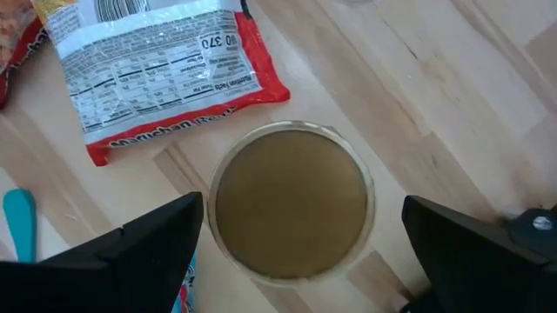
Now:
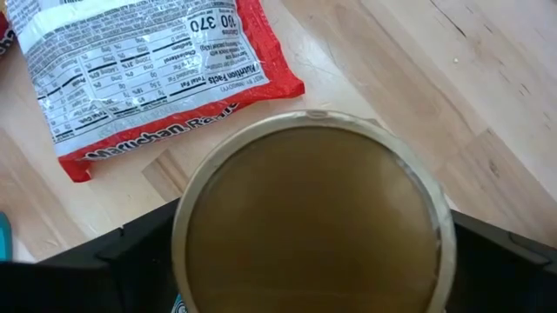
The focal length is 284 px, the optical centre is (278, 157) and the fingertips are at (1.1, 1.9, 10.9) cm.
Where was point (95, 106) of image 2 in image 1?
[122, 104]
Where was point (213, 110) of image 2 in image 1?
[217, 111]
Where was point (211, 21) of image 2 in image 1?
[218, 40]
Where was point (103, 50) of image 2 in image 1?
[131, 60]
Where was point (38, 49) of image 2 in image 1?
[76, 57]
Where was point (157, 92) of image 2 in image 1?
[173, 95]
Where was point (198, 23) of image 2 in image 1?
[208, 42]
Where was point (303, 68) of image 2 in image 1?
[289, 78]
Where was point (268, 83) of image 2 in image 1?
[261, 90]
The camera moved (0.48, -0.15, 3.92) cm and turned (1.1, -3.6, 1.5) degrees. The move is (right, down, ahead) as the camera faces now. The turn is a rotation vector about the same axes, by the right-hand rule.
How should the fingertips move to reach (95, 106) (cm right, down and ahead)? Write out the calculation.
In image 1: (122, 104)
Lens distortion: small
With the camera's turn undone = (122, 104) rotated by (-1.1, 3.6, -1.5) degrees = (144, 115)
Parallax in x = 144 - 95 = 49 px
Pixels from centre = 144 - 278 = -134 px
Depth = (focal length * move right - pixels from centre * move ahead) / parallax = (284 * 0.48 - (-134) * 3.92) / 49 = (136.32 - (-525.28)) / 49 = 661.6 / 49 = 13.5 cm
Right of the camera = (x - centre x) * depth / focal length = (95 - 278) * 13.5 / 284 = -8.7 cm
Down from the camera = (y - centre y) * depth / focal length = (106 - 157) * 13.5 / 284 = -2.4 cm
From the fingertips = (right, down, depth) - fingertips = (-8.7, -2.4, 13.5) - (1.1, 1.9, 10.9) = (-9.8, -4.3, 2.6) cm
Between the fingers? no
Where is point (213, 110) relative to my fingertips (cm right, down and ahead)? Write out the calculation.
In image 1: (217, 111)
Lens distortion: small
With the camera's turn undone = (217, 111) rotated by (-1.1, 3.6, -1.5) degrees = (234, 118)
Parallax in x = 234 - 213 = 21 px
Pixels from centre = 234 - 278 = -44 px
Depth = (focal length * move right - pixels from centre * move ahead) / parallax = (284 * 0.48 - (-44) * 3.92) / 21 = (136.32 - (-172.48)) / 21 = 308.8 / 21 = 14.7 cm
Right of the camera = (x - centre x) * depth / focal length = (213 - 278) * 14.7 / 284 = -3.4 cm
Down from the camera = (y - centre y) * depth / focal length = (110 - 157) * 14.7 / 284 = -2.4 cm
From the fingertips = (right, down, depth) - fingertips = (-3.4, -2.4, 14.7) - (1.1, 1.9, 10.9) = (-4.5, -4.3, 3.8) cm
Between the fingers? no
